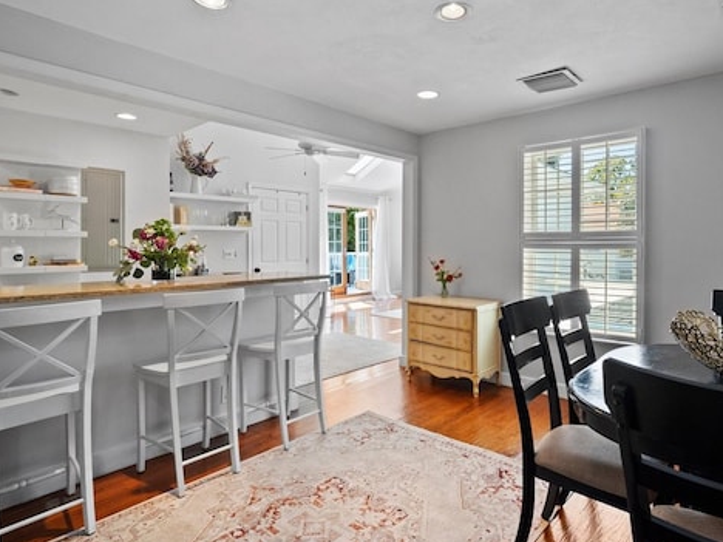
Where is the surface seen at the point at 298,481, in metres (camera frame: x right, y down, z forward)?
(-0.33, 1.16, 2.67)

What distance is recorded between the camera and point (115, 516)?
2.42m

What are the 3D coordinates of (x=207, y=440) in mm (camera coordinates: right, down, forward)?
(-967, 1080, 3131)

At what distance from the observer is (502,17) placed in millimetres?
2281

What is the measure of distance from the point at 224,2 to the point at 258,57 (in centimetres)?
65

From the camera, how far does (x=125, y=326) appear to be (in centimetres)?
293

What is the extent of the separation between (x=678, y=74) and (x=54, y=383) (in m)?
4.12

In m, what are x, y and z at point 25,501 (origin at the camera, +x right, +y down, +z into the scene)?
(-1.69, 1.17, 2.60)

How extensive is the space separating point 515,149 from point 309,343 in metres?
2.51

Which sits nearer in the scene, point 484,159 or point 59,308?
point 59,308

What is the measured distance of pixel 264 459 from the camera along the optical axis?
2.95m

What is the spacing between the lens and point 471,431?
3249 mm

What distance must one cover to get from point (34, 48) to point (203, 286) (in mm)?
1476

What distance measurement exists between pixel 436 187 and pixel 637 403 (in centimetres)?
389

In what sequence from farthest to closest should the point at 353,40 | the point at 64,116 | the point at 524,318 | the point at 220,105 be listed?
the point at 64,116, the point at 220,105, the point at 353,40, the point at 524,318

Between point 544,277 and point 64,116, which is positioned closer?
point 544,277

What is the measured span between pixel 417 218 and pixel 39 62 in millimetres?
3306

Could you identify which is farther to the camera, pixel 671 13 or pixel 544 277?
pixel 544 277

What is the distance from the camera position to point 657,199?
324 cm

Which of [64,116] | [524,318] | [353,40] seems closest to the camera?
[524,318]

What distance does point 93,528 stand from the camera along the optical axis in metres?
2.29

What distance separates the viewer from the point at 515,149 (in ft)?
13.4

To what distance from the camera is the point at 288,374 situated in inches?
143
